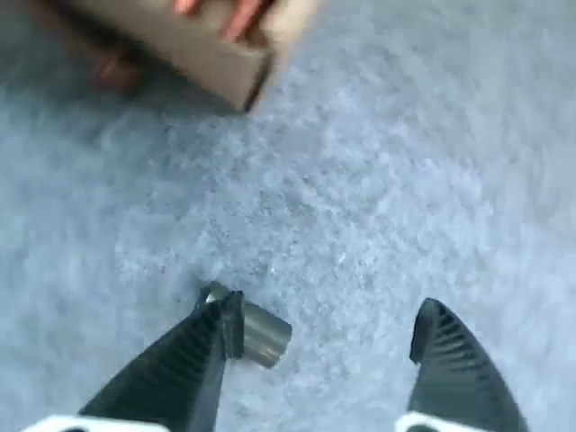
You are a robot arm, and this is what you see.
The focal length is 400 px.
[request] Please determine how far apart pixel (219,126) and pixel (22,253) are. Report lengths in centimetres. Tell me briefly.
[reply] approx 7.8 cm
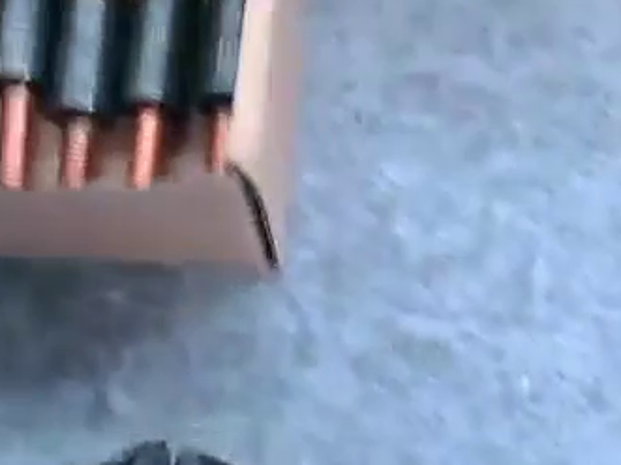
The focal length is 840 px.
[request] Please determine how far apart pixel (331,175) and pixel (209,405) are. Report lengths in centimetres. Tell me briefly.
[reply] approx 6.5 cm
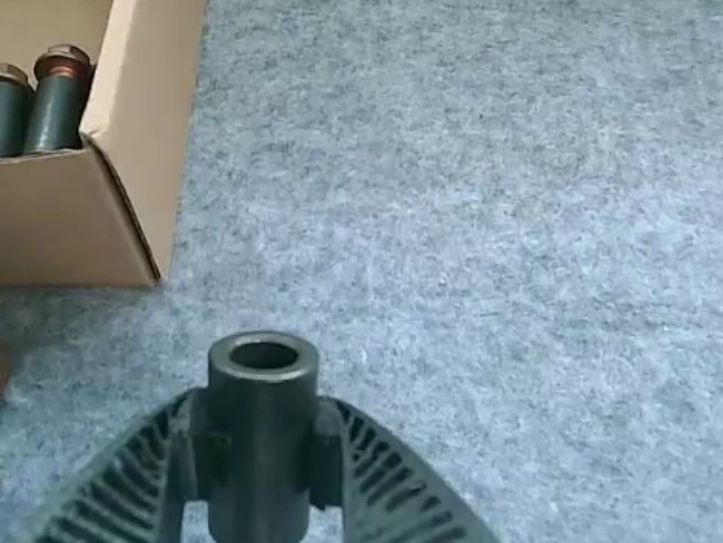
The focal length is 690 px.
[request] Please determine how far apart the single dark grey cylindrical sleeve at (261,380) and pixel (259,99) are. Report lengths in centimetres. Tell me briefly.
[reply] approx 15.5 cm
